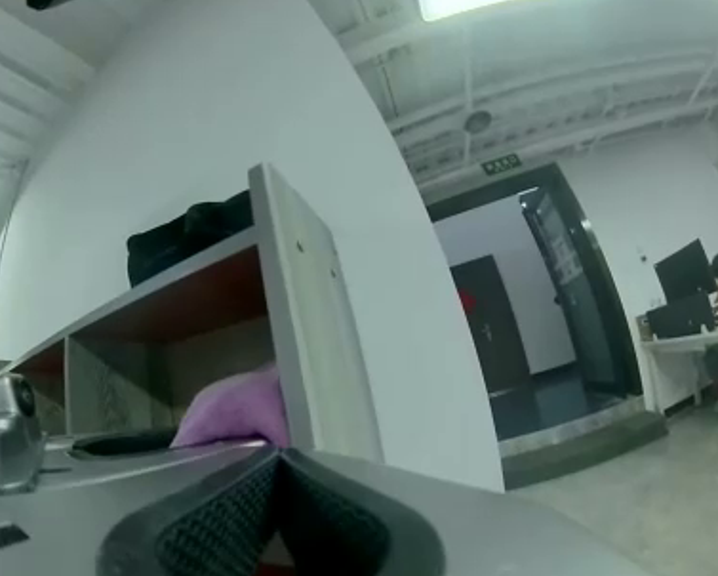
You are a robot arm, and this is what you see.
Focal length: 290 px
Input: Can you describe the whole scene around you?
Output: You are in a room with white walls and an exposed white ceiling, facing a shelf unit that holds a soft purple item, with a dark item on top. To the right, a dark-framed doorway with a step stands open beneath a small sign, and a desk with a dark monitor is at the far right. Your gripper is visible along the bottom of the view.
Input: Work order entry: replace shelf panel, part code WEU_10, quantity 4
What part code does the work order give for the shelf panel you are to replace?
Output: The part code given is WEU_10.
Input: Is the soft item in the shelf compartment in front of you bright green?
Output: No, the soft item in the shelf compartment is pinkish purple.
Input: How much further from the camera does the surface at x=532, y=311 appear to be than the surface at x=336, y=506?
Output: Roughly 306.9 cm
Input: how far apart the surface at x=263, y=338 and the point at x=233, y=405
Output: Roughly 17.6 cm
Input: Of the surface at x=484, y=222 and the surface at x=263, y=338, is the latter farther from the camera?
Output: No
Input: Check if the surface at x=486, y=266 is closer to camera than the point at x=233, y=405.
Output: No
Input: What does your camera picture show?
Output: It shows a shelf unit against a white wall, with an open doorway and a desk off to the right, seen from above your gripper.
